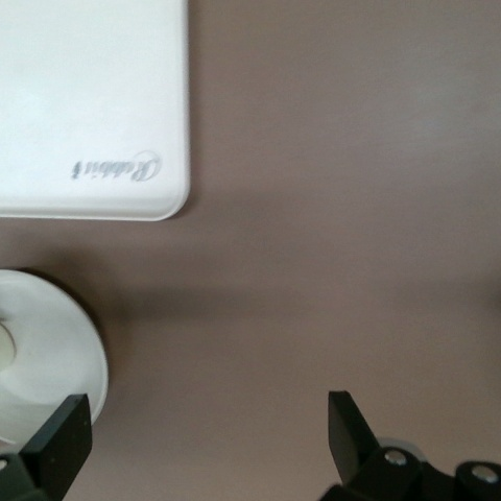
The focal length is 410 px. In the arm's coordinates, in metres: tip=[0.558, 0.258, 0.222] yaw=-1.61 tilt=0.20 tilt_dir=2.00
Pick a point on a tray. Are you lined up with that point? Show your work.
Tray: pixel (44, 109)
Where the gripper would land: (264, 270)
Error right in the picture ≈ -0.198 m
Error up in the picture ≈ 0.146 m
Picture right, in the arm's axes = (cos(yaw), sin(yaw)) = (cos(-1.61), sin(-1.61)) = (-0.039, -0.999)
Picture up, in the arm's axes = (-sin(yaw), cos(yaw)) = (0.999, -0.039)
Move = error right · picture right + error up · picture up = -0.198 · (-0.039, -0.999) + 0.146 · (0.999, -0.039) = (0.154, 0.192) m
Goal = tip + move = (0.558, 0.258) + (0.154, 0.192) = (0.712, 0.450) m
Distance to move = √(0.154² + 0.192²) = 0.246 m
Lined up (within 0.02 m)? 0.246 ≥ 0.02, so no
